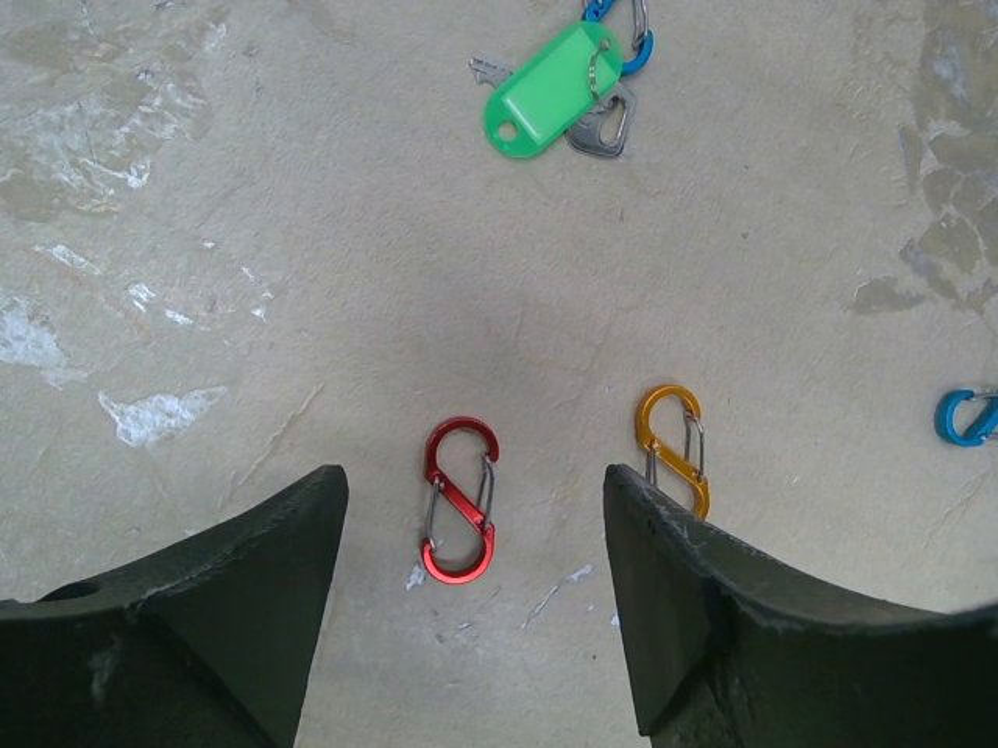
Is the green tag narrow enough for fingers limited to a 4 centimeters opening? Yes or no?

yes

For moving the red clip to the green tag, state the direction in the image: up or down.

up

